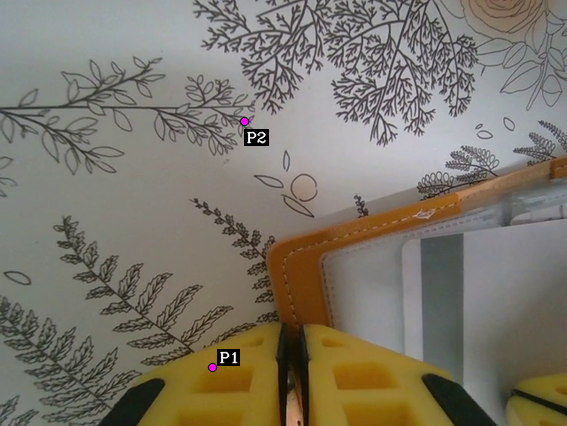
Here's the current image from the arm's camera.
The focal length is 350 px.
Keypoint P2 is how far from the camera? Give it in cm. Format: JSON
{"value_cm": 8.4}
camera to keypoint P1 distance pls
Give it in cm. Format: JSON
{"value_cm": 6.9}
